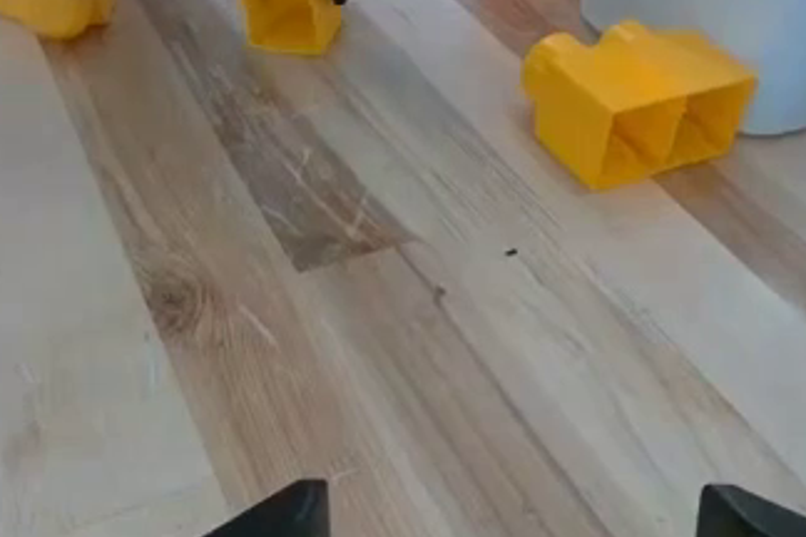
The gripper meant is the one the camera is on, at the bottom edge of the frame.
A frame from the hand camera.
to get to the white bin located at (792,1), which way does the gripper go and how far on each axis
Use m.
Right 0.105 metres, up 0.079 metres, forward 0.198 metres
